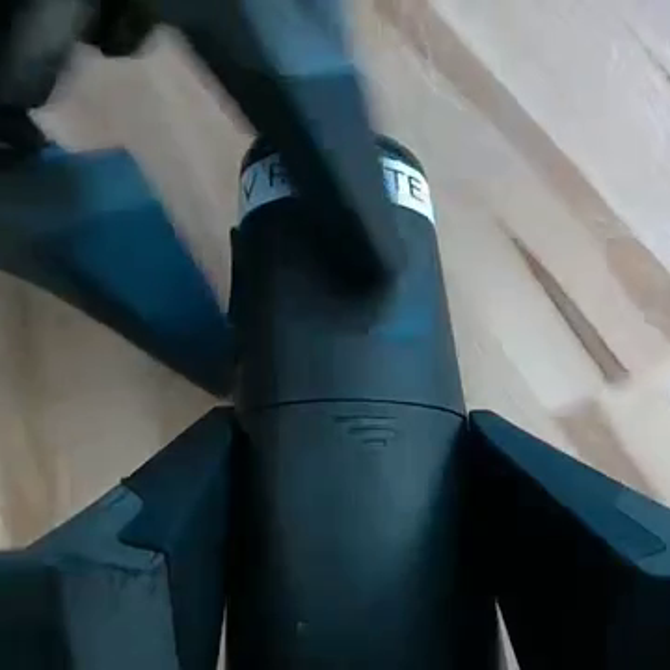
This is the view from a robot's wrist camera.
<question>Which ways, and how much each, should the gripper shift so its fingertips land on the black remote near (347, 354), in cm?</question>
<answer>Left 0.5 cm, up 2.0 cm and back 0.7 cm.</answer>
